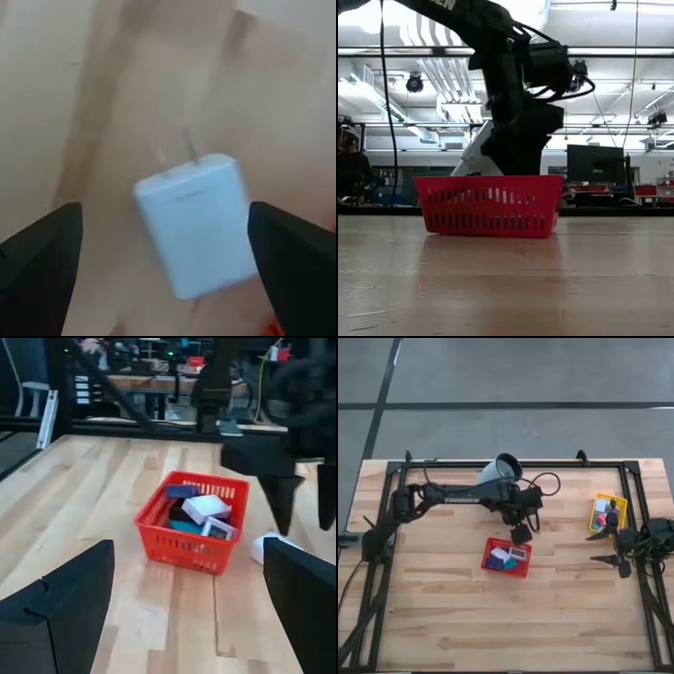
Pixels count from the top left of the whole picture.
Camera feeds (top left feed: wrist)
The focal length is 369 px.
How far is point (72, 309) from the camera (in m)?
0.162
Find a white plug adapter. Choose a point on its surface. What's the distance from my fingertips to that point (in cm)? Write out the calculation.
Where the fingertips would meet: at (168, 215), depth ~ 11.0 cm
White plug adapter: at (195, 225), depth ~ 13.1 cm
Forward = object depth - fingertip depth = 13.1 - 11.0 = 2.1 cm
Right of the fingertips ~ 1.2 cm
Down from the fingertips ~ 0.7 cm
Straight-line distance = sqrt(forward**2 + right**2 + down**2) = sqrt(2.1**2 + 1.2**2 + 0.7**2) = 2.5 cm
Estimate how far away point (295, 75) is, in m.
0.153
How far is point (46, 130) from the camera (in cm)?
15.3
